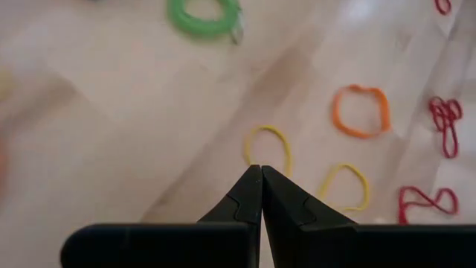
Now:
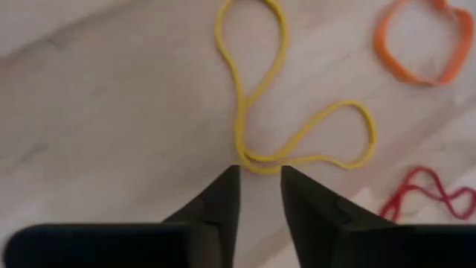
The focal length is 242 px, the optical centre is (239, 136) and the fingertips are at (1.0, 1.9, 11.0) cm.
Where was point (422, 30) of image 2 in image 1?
[357, 106]
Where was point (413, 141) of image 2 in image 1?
[390, 172]
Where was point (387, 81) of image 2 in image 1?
[353, 142]
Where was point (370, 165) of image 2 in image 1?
[373, 200]
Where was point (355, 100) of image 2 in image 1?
[342, 161]
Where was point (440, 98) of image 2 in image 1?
[388, 139]
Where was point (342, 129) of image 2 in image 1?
[344, 184]
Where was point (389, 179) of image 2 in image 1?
[390, 205]
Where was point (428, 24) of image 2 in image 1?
[359, 100]
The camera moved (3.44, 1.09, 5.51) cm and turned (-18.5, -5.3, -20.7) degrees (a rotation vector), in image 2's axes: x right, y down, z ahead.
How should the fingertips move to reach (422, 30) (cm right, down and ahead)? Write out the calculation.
Same point in image 1: (357, 106)
Lens distortion: small
Corrected for the turn = (357, 106) rotated by (18.5, 5.3, 20.7) degrees = (414, 74)
Shift in y = 74 - 30 = 44 px
Pixels from centre = 74 - 136 = -62 px
Depth = (focal length * move down - pixels from centre * move ahead) / shift = (242 * 1.09 - (-62) * 5.51) / 44 = (263.78 - (-341.62)) / 44 = 605.4 / 44 = 13.8 cm
Right of the camera = (x - centre x) * depth / focal length = (422 - 239) * 13.8 / 242 = 10.4 cm
Down from the camera = (y - centre y) * depth / focal length = (30 - 136) * 13.8 / 242 = -6.0 cm
From the fingertips = (right, down, depth) - fingertips = (10.4, -6.0, 13.8) - (1.0, 1.9, 11.0) = (9.4, -7.9, 2.8) cm
Would closing now pinch that exact spot? no
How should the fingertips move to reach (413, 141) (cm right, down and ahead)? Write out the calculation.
Same point in image 1: (390, 172)
Lens distortion: small, but the point shifts too little to triangulate reliably
Depth: about 14.6 cm
Right of the camera = (x - centre x) * depth / focal length = (413 - 239) * 14.6 / 242 = 10.5 cm
Down from the camera = (y - centre y) * depth / focal length = (141 - 136) * 14.6 / 242 = 0.3 cm
From the fingertips = (right, down, depth) - fingertips = (10.5, 0.3, 14.6) - (1.0, 1.9, 11.0) = (9.5, -1.6, 3.6) cm
Would closing now pinch that exact spot? no
